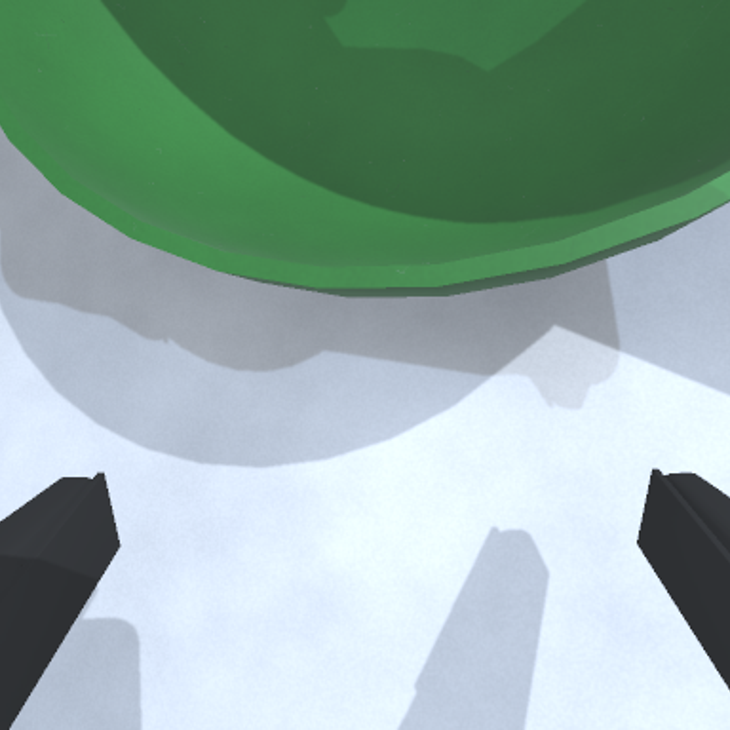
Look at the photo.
Q1. distance gripper fingertips→the spot at pixel (211, 8)?
A: 8 centimetres
B: 14 centimetres
C: 5 centimetres
A1. B

Q2. How far to the left or right of where the gripper is pointing is the spot at pixel (244, 56)?
A: left by 4 centimetres
B: right by 4 centimetres
A2. A

Q3. What is the current distance between the fingertips and the spot at pixel (461, 97)?
A: 5 centimetres
B: 21 centimetres
C: 10 centimetres
D: 43 centimetres
A3. C

